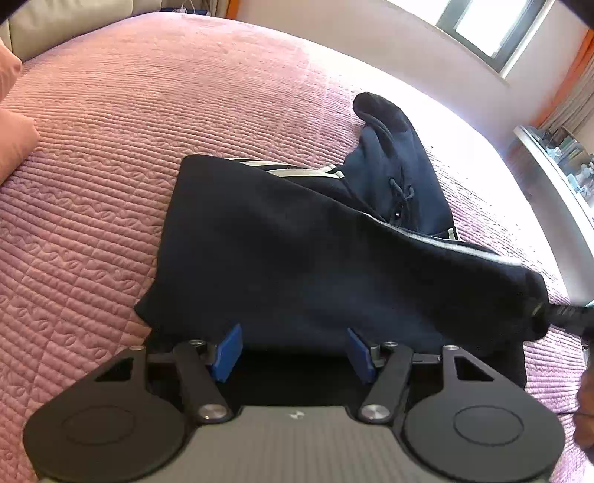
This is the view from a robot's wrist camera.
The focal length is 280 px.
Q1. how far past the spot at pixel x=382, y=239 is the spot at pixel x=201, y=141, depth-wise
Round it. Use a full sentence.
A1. The range offset of the spot at pixel x=201, y=141 beyond the spot at pixel x=382, y=239 is 11 centimetres.

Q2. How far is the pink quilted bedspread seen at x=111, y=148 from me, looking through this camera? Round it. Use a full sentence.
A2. The camera depth at the pink quilted bedspread seen at x=111, y=148 is 28 centimetres.

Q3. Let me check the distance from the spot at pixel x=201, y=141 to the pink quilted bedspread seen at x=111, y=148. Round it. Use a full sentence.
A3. The pink quilted bedspread seen at x=111, y=148 lies at a distance from the spot at pixel x=201, y=141 of about 13 centimetres.

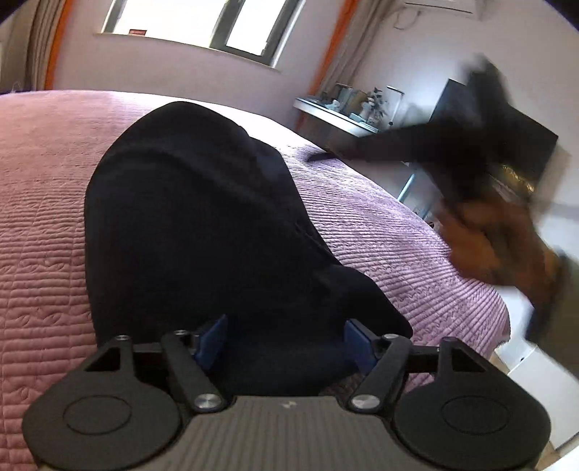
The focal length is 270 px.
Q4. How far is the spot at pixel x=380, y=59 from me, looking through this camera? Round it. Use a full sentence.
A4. The camera depth at the spot at pixel x=380, y=59 is 189 centimetres.

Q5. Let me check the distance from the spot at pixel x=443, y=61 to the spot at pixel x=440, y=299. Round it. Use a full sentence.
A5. The spot at pixel x=440, y=299 lies at a distance from the spot at pixel x=443, y=61 of about 216 centimetres.

